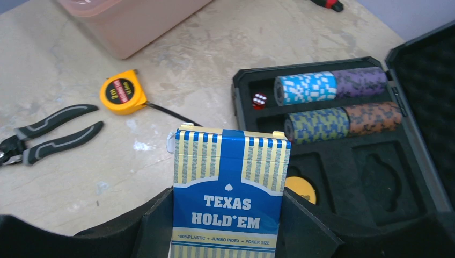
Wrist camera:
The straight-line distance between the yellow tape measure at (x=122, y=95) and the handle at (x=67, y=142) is 94 mm.
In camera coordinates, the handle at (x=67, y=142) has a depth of 304 mm.
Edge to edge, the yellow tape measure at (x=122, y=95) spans 55 mm.
